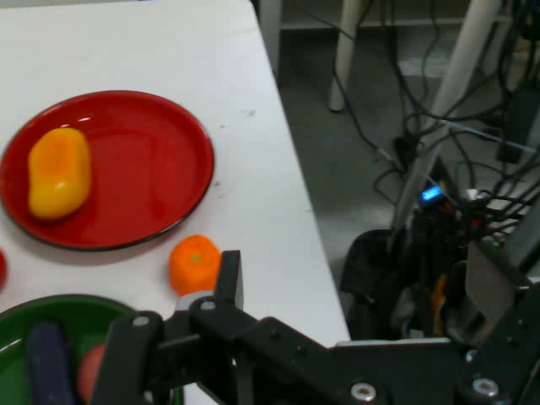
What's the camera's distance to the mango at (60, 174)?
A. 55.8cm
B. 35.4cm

A

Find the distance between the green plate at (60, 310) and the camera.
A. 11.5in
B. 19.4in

B

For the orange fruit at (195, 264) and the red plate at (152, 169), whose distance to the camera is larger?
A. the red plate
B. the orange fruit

A

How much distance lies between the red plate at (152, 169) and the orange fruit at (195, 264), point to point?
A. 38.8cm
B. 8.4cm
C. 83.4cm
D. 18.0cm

D

